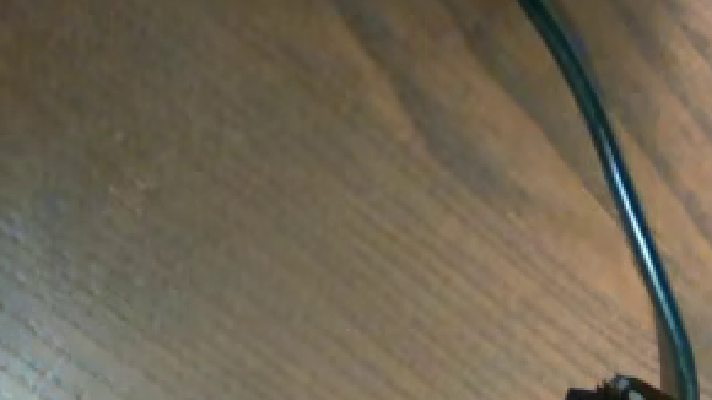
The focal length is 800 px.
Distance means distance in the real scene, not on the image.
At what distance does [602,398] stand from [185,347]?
0.086 metres

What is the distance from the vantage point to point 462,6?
167 mm

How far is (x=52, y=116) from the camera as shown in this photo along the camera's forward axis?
0.457 feet

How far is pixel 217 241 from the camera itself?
15.8 cm

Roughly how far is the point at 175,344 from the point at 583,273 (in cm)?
9.4

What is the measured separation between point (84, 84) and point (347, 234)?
0.204ft

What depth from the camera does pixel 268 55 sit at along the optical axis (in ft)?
0.502

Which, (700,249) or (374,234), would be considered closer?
(374,234)

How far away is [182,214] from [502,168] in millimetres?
70

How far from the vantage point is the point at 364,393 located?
0.180m

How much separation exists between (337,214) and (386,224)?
0.011 meters

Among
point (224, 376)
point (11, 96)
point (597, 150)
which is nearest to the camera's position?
point (11, 96)

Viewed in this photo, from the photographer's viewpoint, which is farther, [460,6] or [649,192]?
[649,192]

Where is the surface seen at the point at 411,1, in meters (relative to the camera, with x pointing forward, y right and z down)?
(0.162, 0.010, -0.040)

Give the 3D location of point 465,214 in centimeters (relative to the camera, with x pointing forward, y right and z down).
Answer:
(17.9, 2.2, 0.3)

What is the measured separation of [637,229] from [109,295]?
0.392ft

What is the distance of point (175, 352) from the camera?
0.160m

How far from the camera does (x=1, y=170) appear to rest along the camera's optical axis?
138 mm

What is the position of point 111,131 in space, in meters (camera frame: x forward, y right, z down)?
(0.144, -0.046, -0.013)

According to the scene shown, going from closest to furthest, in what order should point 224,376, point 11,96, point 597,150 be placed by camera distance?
point 11,96 → point 224,376 → point 597,150

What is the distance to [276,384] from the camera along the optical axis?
0.561 feet

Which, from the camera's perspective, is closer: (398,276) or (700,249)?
(398,276)

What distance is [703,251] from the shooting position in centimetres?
20.7
